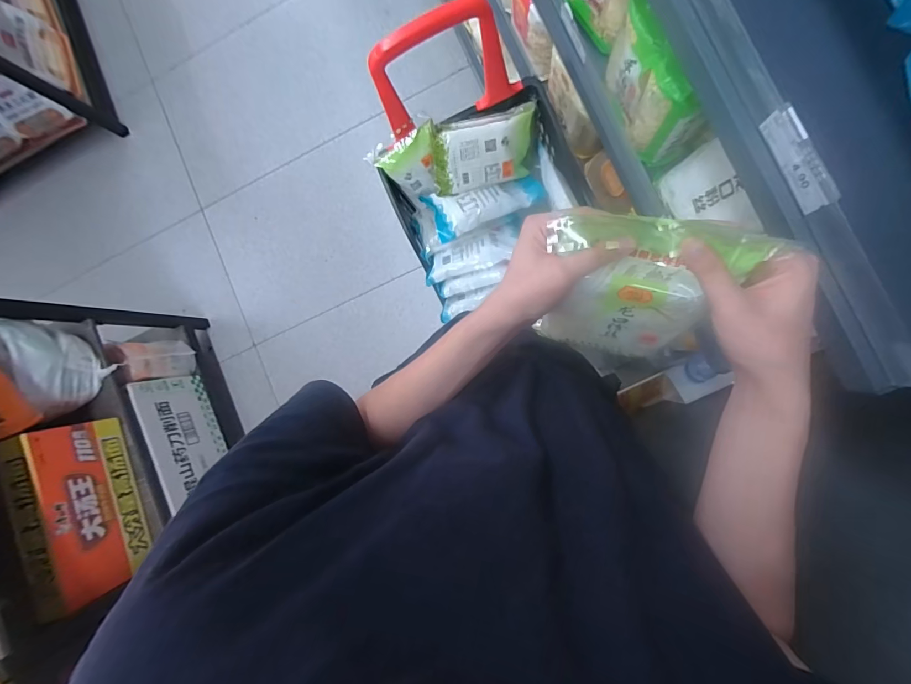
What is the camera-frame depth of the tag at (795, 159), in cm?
39.4
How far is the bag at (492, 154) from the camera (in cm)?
91.8
